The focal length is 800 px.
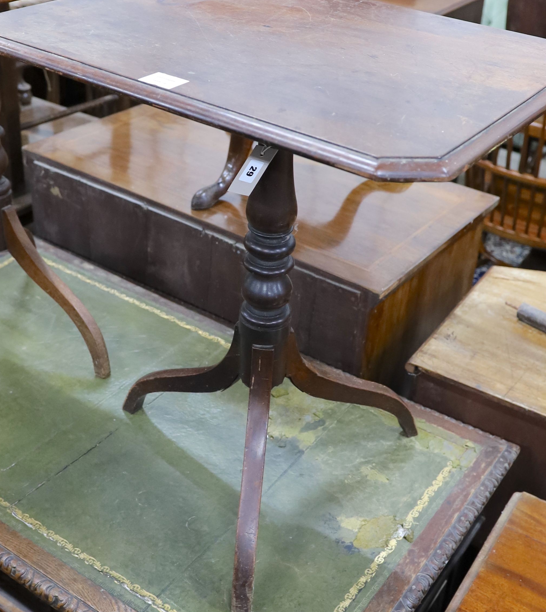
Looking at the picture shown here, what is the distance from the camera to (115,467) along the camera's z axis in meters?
1.46

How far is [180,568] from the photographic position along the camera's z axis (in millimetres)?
1280

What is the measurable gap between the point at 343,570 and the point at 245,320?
44cm

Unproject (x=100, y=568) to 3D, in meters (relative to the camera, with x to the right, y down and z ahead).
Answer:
(-0.27, 0.41, 1.26)

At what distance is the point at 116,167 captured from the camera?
2.01m

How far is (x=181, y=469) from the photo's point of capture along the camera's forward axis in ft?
4.81

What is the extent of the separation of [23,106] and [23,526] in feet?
6.09

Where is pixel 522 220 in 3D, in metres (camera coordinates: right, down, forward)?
(0.80, -0.27, 2.55)

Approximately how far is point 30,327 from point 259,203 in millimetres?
853

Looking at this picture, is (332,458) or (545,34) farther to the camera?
(545,34)

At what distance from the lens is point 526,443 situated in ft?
5.21

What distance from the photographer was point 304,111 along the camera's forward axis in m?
0.97

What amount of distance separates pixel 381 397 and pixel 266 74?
664 mm

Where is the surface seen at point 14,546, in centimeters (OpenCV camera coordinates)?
(-42, 39, 129)

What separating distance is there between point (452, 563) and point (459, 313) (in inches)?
21.7

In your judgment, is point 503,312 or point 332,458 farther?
point 503,312

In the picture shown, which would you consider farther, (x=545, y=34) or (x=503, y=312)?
(x=545, y=34)

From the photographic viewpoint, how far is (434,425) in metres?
1.61

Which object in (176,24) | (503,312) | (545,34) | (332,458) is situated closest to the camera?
(176,24)

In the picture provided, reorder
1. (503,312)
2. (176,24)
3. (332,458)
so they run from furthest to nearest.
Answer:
(503,312), (332,458), (176,24)

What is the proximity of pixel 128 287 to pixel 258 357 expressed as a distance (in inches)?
29.9

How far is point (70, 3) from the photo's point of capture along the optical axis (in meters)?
1.33

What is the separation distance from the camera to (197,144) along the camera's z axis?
2172mm
